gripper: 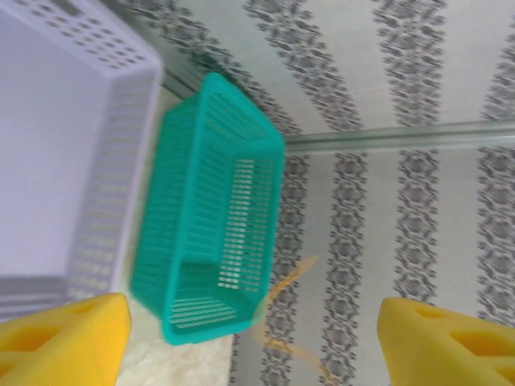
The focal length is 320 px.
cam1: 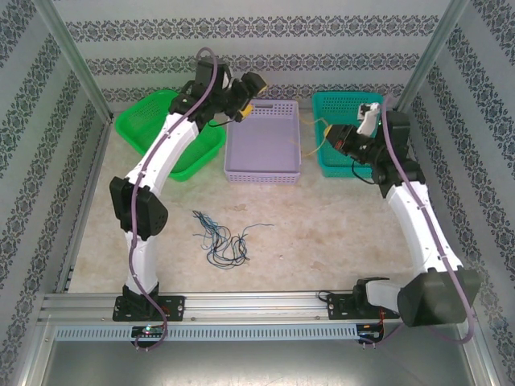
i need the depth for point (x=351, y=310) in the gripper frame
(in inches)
25.3 inches.
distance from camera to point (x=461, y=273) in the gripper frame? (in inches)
22.1 inches.
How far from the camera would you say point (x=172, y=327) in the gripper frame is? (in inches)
14.7 inches.
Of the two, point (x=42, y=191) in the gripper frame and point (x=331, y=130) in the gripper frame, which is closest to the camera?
Point (x=42, y=191) in the gripper frame.
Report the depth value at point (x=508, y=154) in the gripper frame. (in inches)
22.1 inches.
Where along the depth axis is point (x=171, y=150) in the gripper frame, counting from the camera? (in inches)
17.2 inches.
